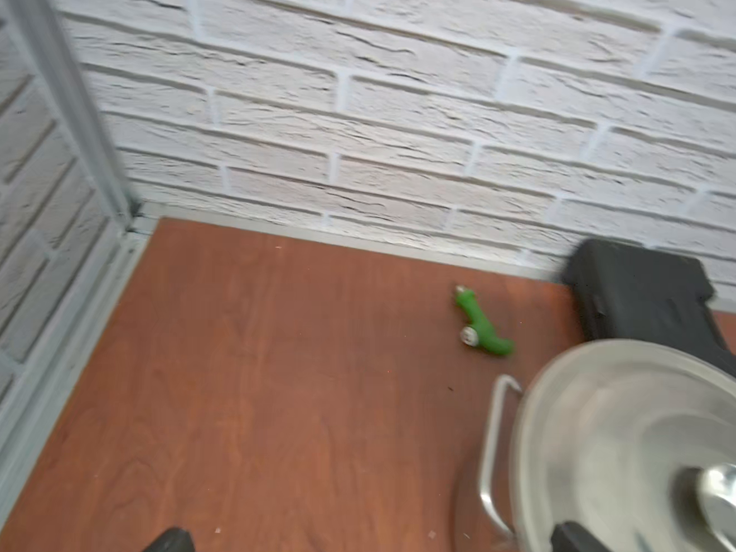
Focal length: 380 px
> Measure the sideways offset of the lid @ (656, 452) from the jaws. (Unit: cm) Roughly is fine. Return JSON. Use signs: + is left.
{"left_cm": -19}
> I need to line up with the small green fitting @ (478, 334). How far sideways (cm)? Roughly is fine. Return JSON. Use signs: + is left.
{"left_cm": -13}
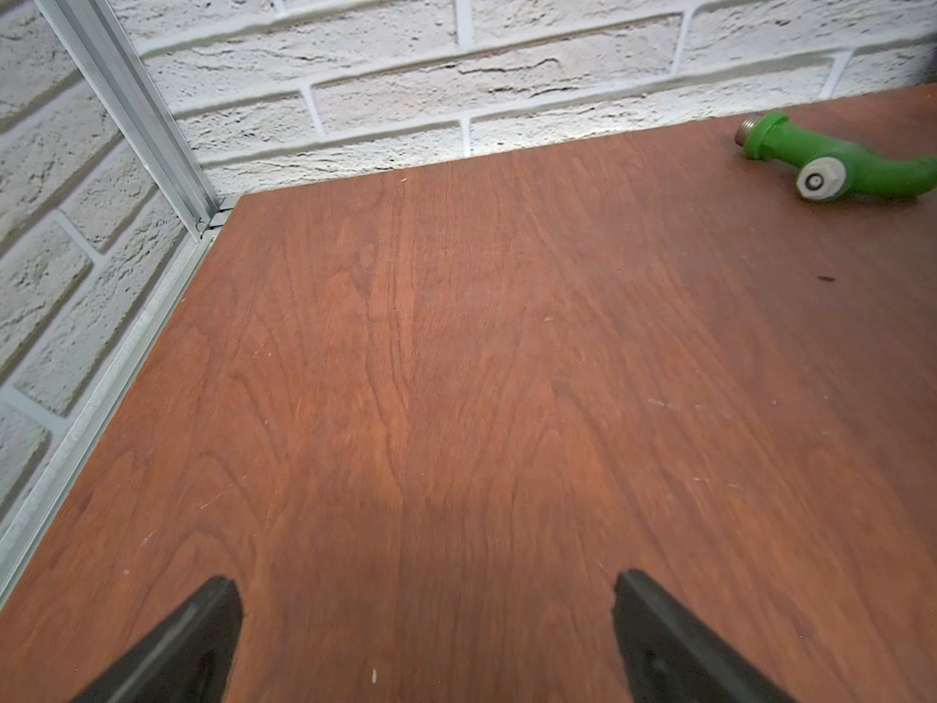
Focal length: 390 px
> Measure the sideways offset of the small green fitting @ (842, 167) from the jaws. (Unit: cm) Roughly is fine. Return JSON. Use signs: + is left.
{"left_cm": -24}
